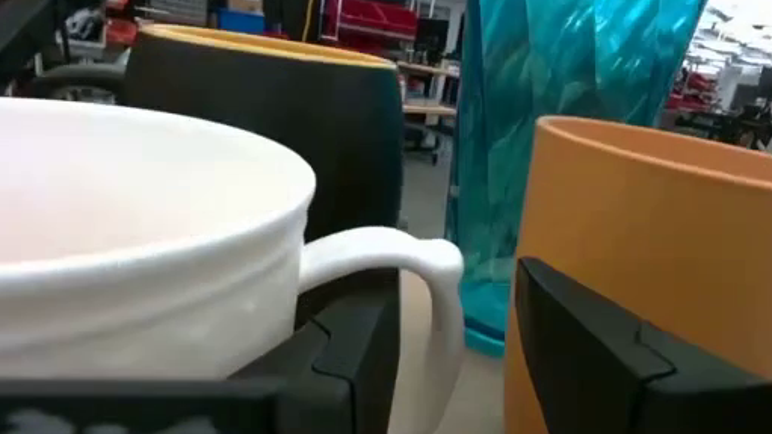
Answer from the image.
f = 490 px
### Horizontally speaking, is the handle at x=369, y=247 between the cup at x=121, y=262 and the left edge of the image?
No

### If you extend the line from the cup at x=121, y=262 through the handle at x=369, y=247 beyond the handle at x=369, y=247, does it keep heading left or right horizontally?
Right

### In a re-render with exponential distance fog, which would show stronger contrast, the handle at x=369, y=247 or the cup at x=121, y=262?
The cup

